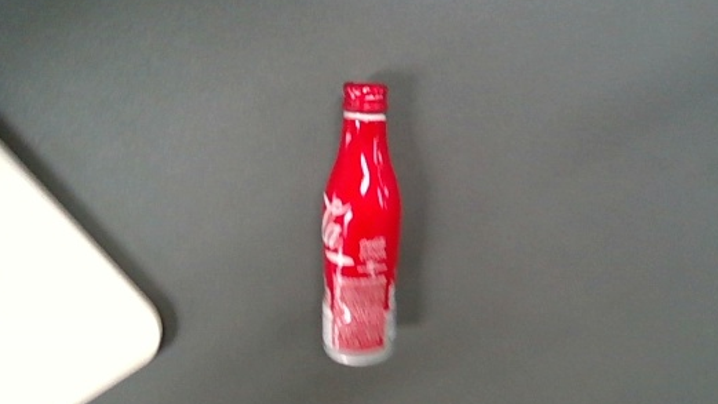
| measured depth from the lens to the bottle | 32.9 centimeters |
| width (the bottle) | 5.0 centimeters |
